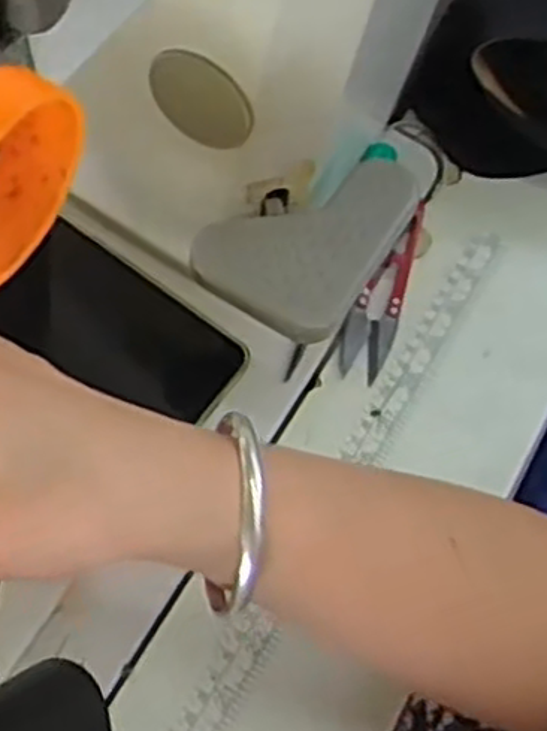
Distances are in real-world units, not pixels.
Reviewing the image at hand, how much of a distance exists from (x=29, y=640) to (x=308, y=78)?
0.262 metres

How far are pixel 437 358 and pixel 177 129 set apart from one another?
18.8cm

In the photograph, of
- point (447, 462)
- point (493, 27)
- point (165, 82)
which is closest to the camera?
point (165, 82)

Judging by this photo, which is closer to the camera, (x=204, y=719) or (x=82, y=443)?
(x=82, y=443)

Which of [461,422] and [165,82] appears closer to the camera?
[165,82]

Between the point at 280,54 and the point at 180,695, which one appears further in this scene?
the point at 180,695

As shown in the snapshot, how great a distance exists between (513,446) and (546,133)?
0.607 ft

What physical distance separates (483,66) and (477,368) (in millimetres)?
164

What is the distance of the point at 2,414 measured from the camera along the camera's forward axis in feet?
0.845

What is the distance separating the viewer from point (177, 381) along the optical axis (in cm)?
54.4

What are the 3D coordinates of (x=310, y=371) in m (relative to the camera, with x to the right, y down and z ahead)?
(0.019, 0.003, 0.499)

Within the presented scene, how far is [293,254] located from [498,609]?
0.549ft

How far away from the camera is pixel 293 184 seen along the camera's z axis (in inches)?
17.34

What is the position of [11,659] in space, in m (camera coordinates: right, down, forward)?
(-0.112, 0.126, 0.420)

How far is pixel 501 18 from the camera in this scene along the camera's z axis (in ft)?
1.728

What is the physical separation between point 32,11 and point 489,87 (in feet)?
1.397

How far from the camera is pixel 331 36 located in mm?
355

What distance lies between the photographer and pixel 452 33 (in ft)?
1.777

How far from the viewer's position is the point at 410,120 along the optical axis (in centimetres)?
58.7

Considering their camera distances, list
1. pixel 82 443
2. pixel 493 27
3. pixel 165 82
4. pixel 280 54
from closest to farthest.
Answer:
pixel 82 443, pixel 280 54, pixel 165 82, pixel 493 27

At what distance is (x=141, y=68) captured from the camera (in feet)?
1.297

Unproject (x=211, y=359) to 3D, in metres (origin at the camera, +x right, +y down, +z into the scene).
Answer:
(-0.033, -0.003, 0.522)

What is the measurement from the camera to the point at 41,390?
0.874ft
